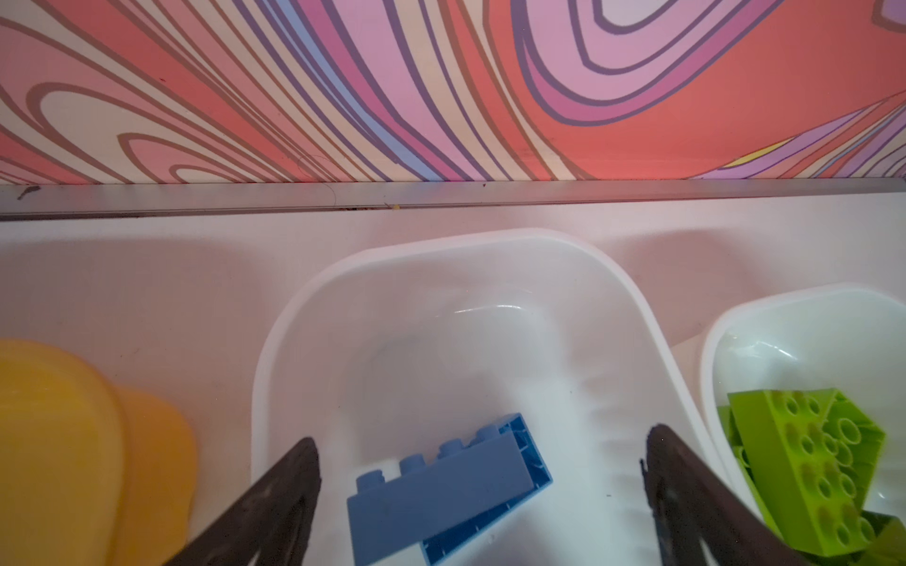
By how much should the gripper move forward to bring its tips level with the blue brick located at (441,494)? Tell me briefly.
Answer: Still 1.0 cm.
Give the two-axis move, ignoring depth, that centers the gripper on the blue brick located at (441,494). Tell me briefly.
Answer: Jog 0.4 cm to the left and 3.2 cm down.
